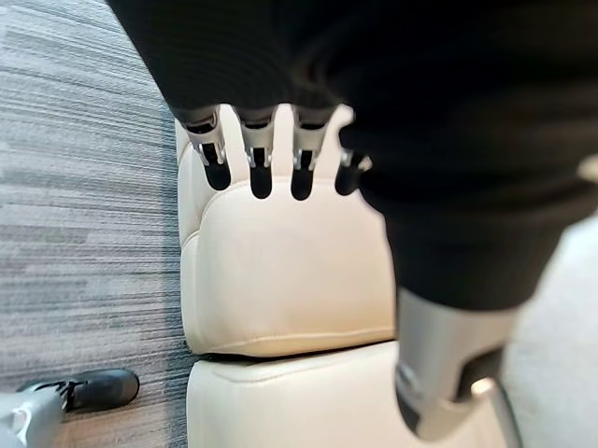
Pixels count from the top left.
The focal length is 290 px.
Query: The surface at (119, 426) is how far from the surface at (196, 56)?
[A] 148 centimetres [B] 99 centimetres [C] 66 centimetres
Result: [C]
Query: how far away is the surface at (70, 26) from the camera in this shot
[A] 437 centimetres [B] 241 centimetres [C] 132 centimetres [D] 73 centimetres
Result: [D]
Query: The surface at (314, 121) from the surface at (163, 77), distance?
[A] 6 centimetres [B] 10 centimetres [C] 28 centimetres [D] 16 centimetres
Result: [A]
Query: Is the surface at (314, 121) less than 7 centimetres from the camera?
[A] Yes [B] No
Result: [B]
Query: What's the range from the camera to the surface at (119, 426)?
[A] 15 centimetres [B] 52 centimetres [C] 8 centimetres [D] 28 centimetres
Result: [B]
